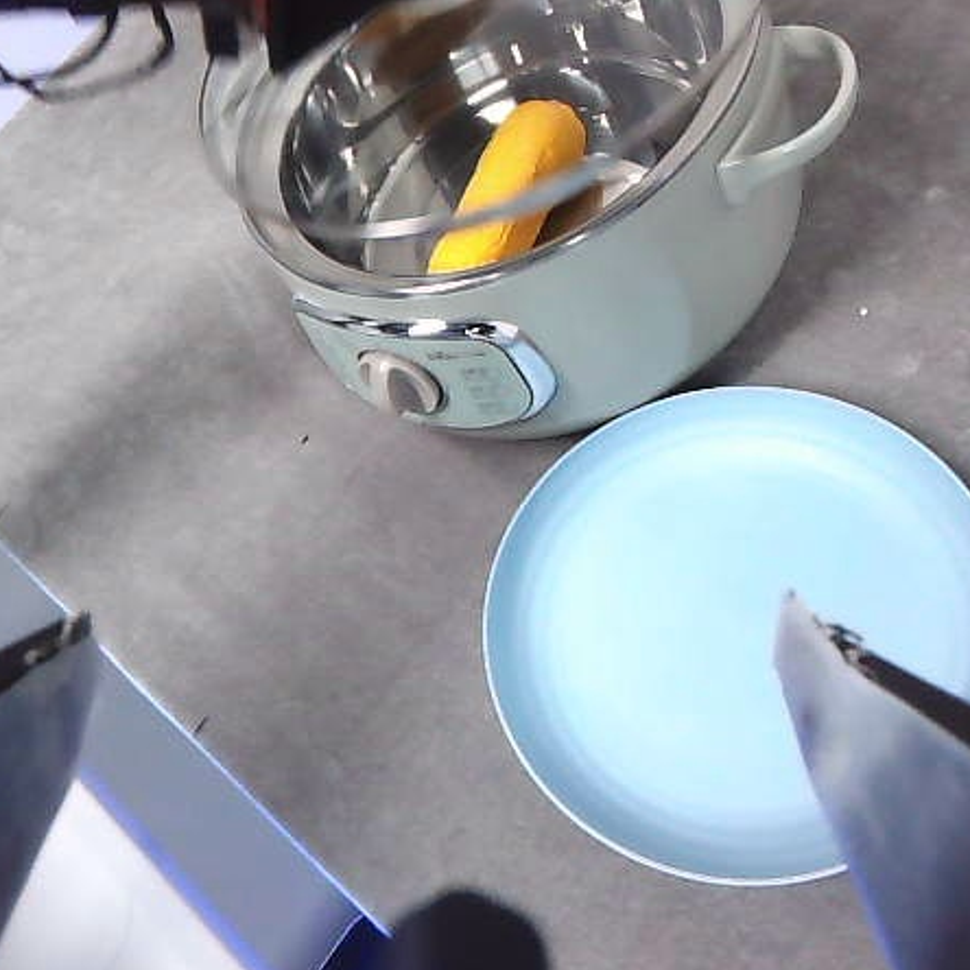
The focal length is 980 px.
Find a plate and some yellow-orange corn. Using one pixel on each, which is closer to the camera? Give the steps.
Plate: pixel (739, 608), depth: about 40.3 cm
Yellow-orange corn: pixel (505, 180), depth: about 45.4 cm
Compare the depths: 40.3 < 45.4
Closer: plate
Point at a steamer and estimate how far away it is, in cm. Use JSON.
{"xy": [649, 300], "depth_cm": 39.3}
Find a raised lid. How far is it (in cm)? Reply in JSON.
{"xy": [649, 14], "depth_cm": 46.3}
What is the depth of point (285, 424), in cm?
55.4
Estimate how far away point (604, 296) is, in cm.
38.2
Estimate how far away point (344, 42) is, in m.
0.480
